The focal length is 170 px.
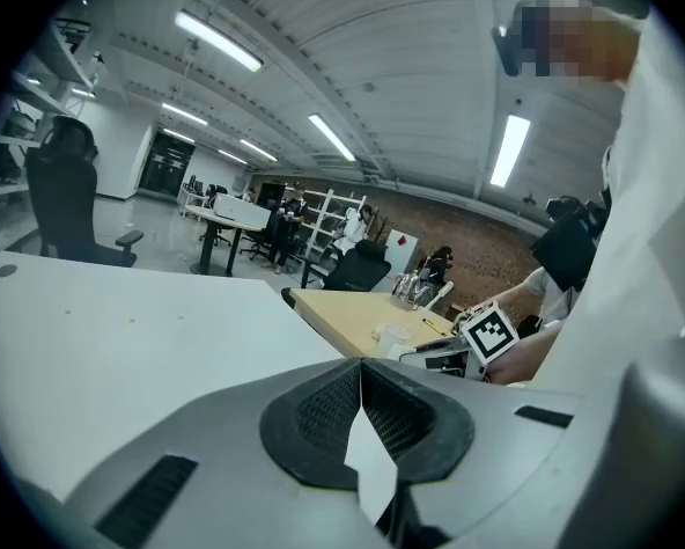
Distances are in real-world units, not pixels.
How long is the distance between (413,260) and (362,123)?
2.500 metres

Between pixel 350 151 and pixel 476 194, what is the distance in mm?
2347

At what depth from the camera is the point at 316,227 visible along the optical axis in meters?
3.989

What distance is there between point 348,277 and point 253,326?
1.202m

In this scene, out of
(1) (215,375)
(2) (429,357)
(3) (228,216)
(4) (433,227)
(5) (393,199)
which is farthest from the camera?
(5) (393,199)

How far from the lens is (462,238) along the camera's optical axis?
2820mm

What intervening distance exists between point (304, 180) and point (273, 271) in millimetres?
3254

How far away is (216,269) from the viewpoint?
214.5cm

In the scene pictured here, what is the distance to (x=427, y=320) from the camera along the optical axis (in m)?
0.828

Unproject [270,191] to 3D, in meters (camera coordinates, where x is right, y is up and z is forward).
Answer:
(-1.800, 2.030, 3.951)

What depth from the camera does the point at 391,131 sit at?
217.8 centimetres

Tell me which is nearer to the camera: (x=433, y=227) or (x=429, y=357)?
(x=429, y=357)

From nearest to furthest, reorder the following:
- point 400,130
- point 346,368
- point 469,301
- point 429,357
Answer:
point 346,368 → point 429,357 → point 400,130 → point 469,301

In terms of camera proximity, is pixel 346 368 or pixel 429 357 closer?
pixel 346 368

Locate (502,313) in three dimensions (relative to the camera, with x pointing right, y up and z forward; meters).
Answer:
(0.229, -0.056, 0.190)

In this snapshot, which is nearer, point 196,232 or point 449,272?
point 449,272

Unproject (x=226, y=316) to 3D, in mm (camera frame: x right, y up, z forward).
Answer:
(-239, -86, 322)

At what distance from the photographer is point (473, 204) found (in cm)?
254.2

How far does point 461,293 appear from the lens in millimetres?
2749

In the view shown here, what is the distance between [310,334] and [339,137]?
3069 mm

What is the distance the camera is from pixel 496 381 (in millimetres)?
188

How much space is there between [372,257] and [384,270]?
0.173 m

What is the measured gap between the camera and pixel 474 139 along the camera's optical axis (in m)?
1.522
